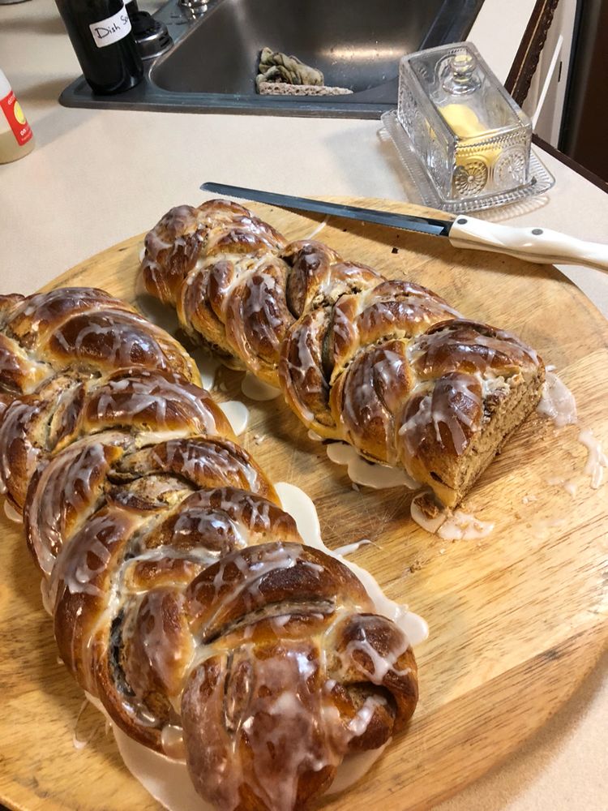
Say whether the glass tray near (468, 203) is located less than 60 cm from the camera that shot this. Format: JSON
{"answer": false}
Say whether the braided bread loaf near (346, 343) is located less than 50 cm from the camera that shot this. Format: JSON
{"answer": false}
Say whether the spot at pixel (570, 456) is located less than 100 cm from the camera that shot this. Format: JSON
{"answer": true}
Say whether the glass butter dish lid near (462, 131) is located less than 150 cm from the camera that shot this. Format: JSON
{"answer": true}
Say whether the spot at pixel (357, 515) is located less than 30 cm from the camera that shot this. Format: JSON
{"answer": false}
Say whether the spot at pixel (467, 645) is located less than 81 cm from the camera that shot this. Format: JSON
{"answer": true}
